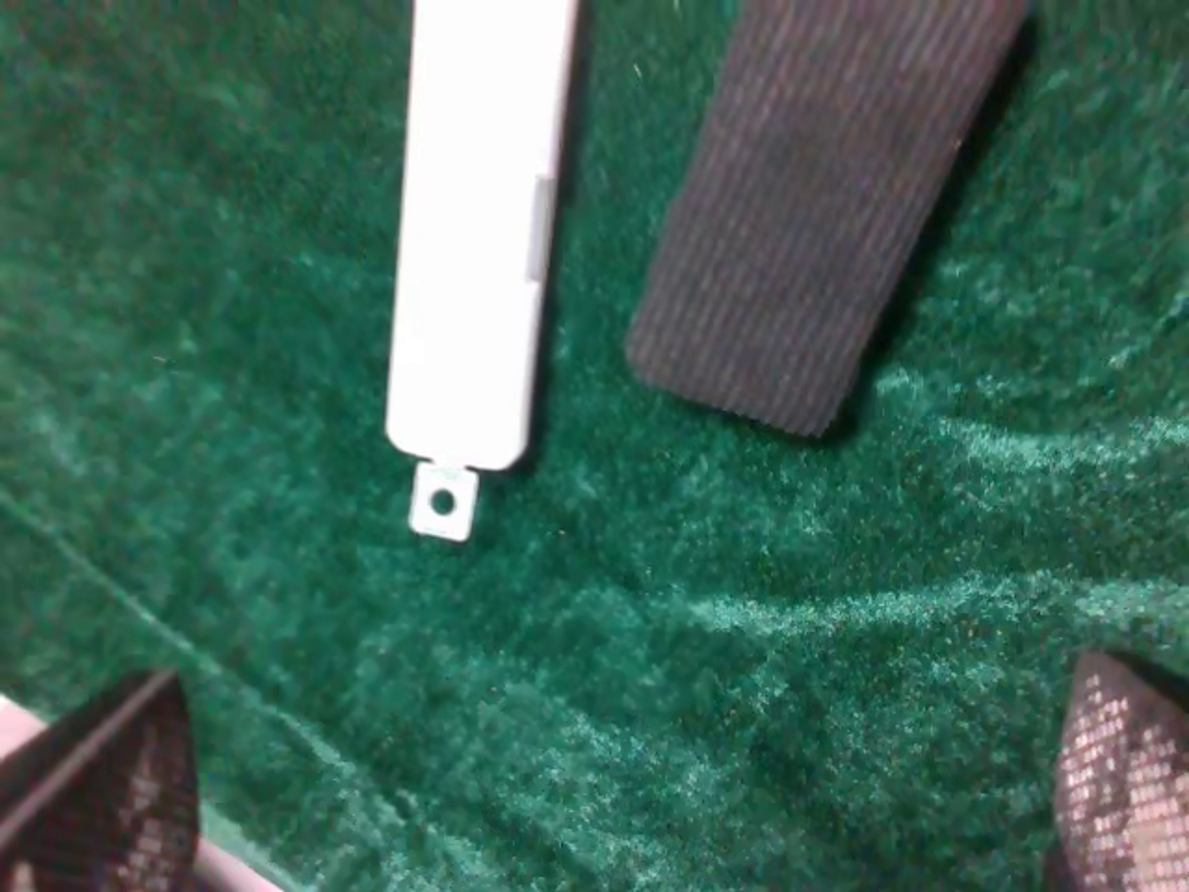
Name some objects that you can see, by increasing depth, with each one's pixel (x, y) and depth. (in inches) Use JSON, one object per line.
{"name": "black ribbed fabric strip", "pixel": [833, 131], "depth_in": 9.4}
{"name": "white plastic strip", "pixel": [489, 78], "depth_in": 10.3}

